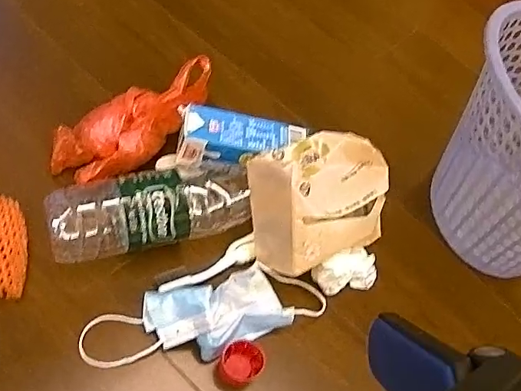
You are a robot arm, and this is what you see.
(1) Which side should I shove the crumpled tissue from, left or right, so it slides out of the frame across the closer side edge?
Solution: Left
(2) Is the red plastic bag at pixel [120, 137] closest to the left or right edge of the photo?
Solution: Left
(3) Which word wrongly describes where the face mask is relative to the crumpled tissue, left or right?
Solution: Right
(4) If the picture loses rows of pixels from its bottom, does the crumpled tissue outlast the red cap at pixel [241, 366]?
Solution: Yes
